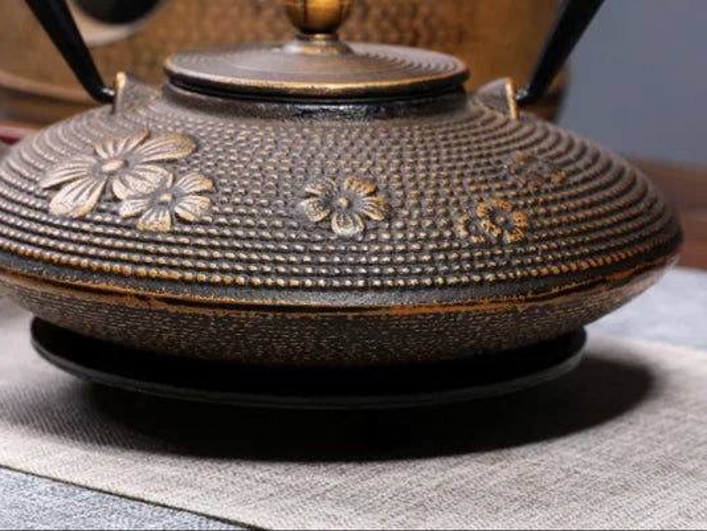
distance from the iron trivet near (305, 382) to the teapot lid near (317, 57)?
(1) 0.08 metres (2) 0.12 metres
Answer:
(1) 0.08 metres
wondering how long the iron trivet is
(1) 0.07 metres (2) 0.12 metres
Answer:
(2) 0.12 metres
